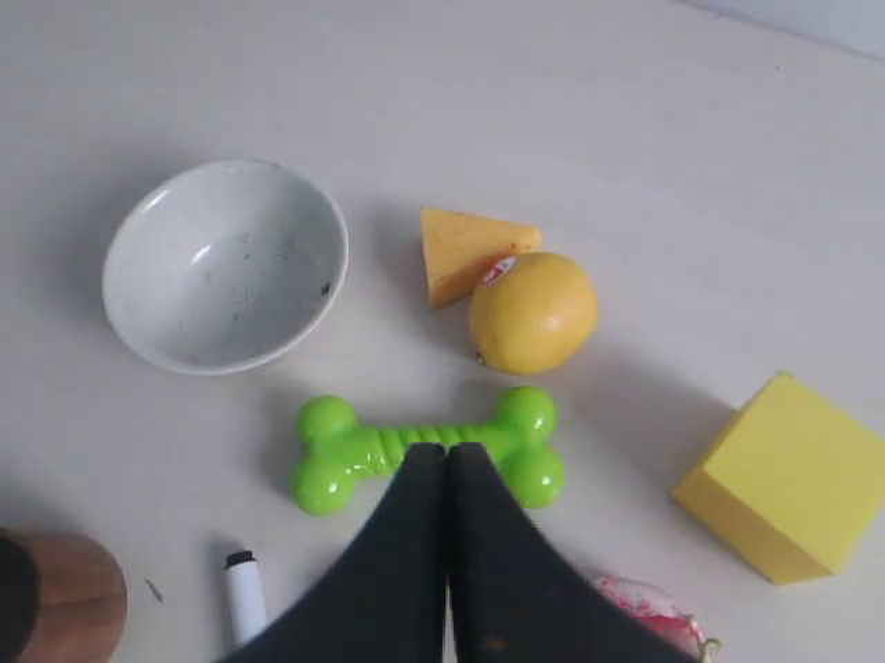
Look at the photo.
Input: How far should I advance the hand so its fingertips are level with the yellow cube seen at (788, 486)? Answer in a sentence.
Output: Ignoring sideways offset, the yellow cube seen at (788, 486) is ahead of the fingertips along the approach axis by 13.3 centimetres.
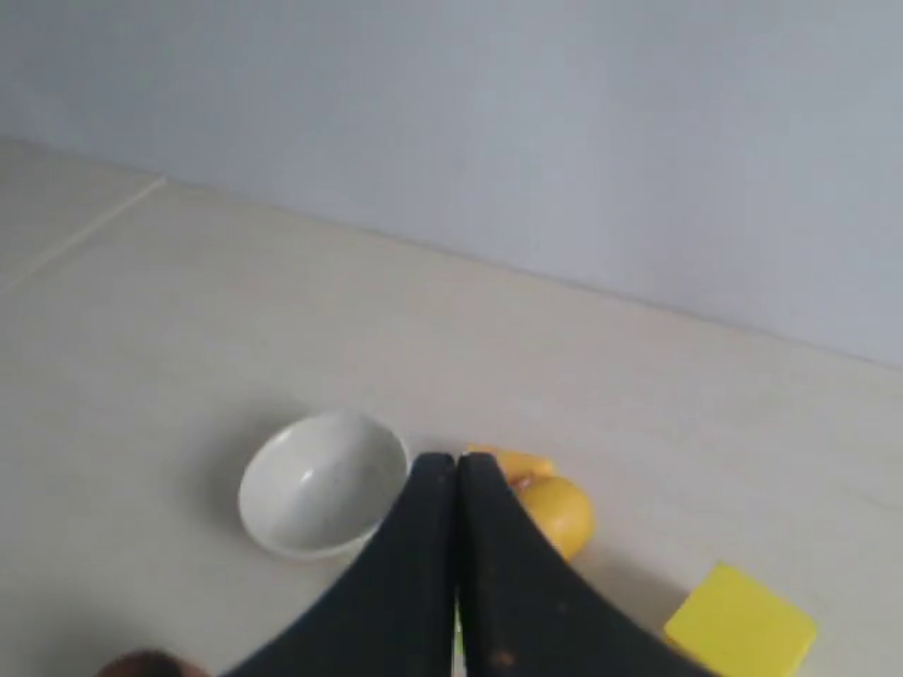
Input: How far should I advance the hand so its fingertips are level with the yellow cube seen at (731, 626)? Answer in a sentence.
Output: Ignoring sideways offset, the yellow cube seen at (731, 626) is ahead of the fingertips along the approach axis by 20.1 centimetres.
